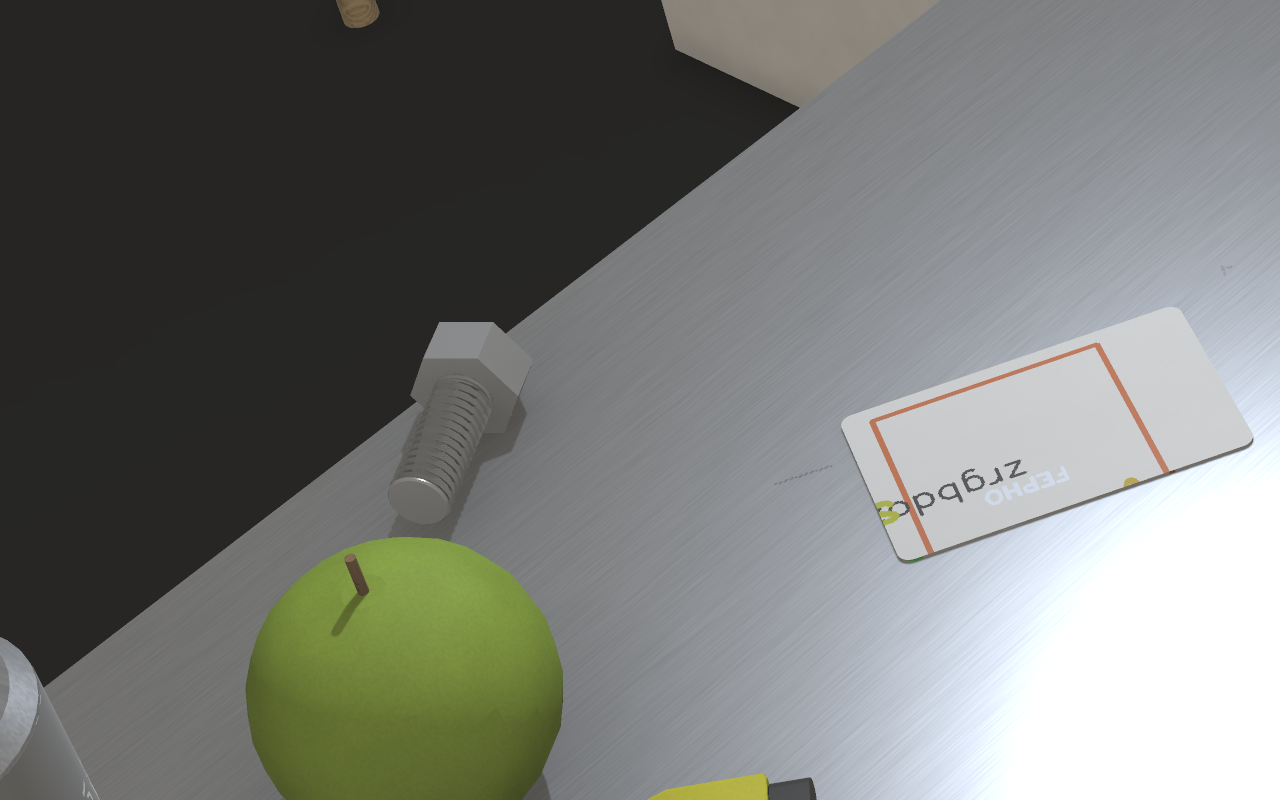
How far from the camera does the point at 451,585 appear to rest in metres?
0.75

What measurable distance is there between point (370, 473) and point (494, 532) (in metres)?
0.04

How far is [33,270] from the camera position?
2.52 meters

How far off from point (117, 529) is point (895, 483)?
4.988ft

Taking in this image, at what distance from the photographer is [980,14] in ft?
3.13

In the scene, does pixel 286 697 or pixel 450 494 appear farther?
pixel 450 494

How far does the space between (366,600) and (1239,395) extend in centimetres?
21.5

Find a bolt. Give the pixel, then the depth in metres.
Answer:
(456,413), 0.853 metres

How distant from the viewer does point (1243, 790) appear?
73.2cm

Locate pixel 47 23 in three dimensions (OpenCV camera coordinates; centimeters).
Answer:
(-46.4, -29.5, 276.6)

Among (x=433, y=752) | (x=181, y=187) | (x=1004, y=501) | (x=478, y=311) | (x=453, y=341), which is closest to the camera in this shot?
(x=433, y=752)

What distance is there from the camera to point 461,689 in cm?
73.5

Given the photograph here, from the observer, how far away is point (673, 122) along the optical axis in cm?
247.4

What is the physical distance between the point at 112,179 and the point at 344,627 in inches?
74.23

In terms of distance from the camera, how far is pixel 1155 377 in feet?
2.72

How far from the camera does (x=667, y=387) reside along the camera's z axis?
87.0 centimetres

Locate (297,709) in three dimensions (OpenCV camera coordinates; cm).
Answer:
(-7.2, 6.5, 74.0)

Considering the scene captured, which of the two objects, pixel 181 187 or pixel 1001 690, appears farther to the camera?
pixel 181 187
